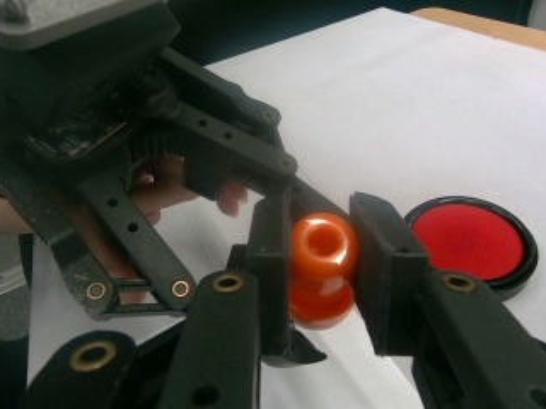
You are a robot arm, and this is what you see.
Q1. What's the depth of the orange stamp @ (319, 264) in this frame (cm)? A rough figure will do. Return JSON.
A1. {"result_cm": 8}

Q2. What's nearer the camera in this picture, the point at (359, 31) or the point at (348, 109)? Return JSON.
A2. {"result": "point at (348, 109)"}

Q3. Compared with the point at (121, 253), is the point at (130, 26) closer to the camera? Return JSON.
A3. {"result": true}

Q4. Tell me how far it is between the orange stamp @ (319, 264) and the point at (130, 26). [cm] A rough figure will do. Return JSON.
A4. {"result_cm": 8}

Q5. Tell me the distance from the viewpoint to the point at (58, 75). [cm] A rough figure will do. Return JSON.
A5. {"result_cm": 8}

Q6. What's the extra depth of the point at (84, 137) beyond the point at (444, 367) (cm)? A rough figure will do. Return JSON.
A6. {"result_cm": 5}

